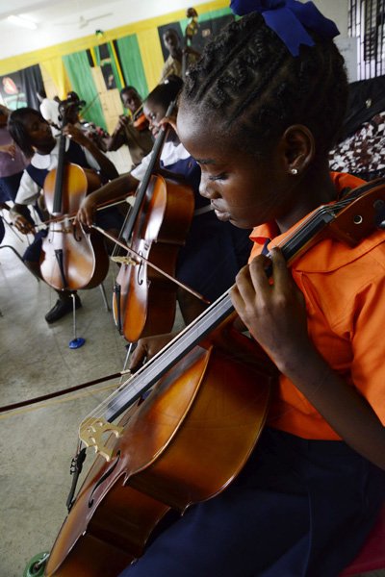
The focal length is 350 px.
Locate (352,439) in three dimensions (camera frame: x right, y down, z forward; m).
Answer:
(0.27, 0.25, 0.58)

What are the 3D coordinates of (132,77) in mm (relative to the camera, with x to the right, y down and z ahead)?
(-1275, -4476, 7355)

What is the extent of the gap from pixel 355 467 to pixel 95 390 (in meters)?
1.36

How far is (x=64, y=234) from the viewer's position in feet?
6.82

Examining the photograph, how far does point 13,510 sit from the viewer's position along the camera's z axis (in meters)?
1.38

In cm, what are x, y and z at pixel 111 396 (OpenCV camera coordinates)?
(-21, 28, 91)

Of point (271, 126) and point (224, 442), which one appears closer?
point (271, 126)

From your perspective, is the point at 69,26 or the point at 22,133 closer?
the point at 22,133

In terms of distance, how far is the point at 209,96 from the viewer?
0.56 m

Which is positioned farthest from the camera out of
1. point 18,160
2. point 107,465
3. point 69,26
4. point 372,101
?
point 69,26

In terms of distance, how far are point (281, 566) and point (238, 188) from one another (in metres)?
0.71

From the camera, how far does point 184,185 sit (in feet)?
5.19

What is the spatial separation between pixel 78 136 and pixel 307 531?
2.30 meters

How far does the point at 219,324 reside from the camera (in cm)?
67

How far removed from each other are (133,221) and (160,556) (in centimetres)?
132

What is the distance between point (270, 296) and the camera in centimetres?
53

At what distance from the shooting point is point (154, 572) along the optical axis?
2.20 ft

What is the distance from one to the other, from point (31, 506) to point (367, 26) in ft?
14.2

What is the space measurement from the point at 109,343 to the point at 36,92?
7691 millimetres

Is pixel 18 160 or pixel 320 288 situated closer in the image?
pixel 320 288

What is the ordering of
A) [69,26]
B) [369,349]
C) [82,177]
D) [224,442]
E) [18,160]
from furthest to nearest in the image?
[69,26] > [18,160] > [82,177] > [224,442] > [369,349]

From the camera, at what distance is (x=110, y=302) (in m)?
2.70

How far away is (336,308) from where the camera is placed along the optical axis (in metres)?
0.55
